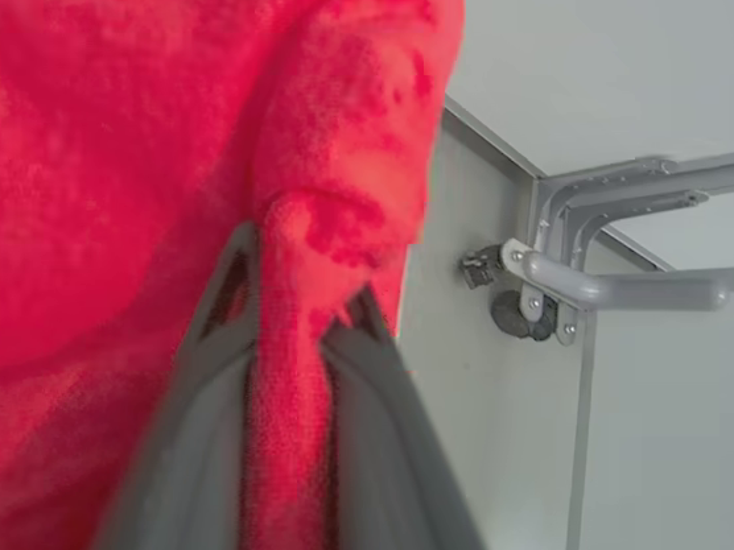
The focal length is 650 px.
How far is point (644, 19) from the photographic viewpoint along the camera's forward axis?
633 millimetres

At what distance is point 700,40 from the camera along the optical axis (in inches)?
25.80

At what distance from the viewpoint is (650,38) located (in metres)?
0.654

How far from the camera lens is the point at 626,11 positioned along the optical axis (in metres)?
0.627
